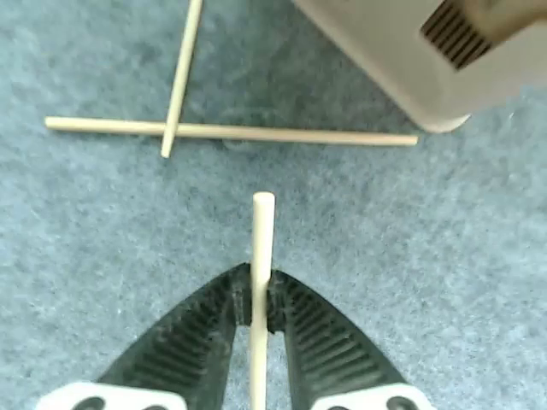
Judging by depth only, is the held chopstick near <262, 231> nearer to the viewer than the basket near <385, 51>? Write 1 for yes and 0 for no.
1
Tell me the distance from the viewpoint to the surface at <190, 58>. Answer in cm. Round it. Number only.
20
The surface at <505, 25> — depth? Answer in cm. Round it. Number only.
12
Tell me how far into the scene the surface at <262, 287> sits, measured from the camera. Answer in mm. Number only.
122
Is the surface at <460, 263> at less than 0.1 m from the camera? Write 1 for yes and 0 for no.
0
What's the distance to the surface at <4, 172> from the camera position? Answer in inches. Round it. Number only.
8
